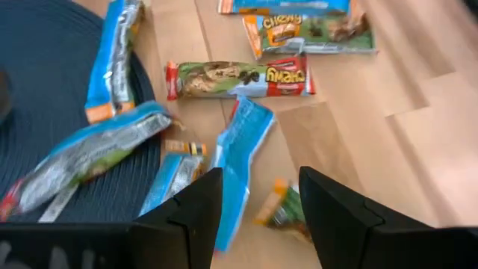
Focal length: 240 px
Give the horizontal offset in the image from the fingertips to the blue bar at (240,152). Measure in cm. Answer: The left-right offset of the blue bar at (240,152) with respect to the end effector is 1.0 cm left.
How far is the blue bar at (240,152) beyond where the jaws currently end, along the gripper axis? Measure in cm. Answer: Counting only the direction the gripper points, the blue bar at (240,152) is ahead of the jaw tips by 5.8 cm.
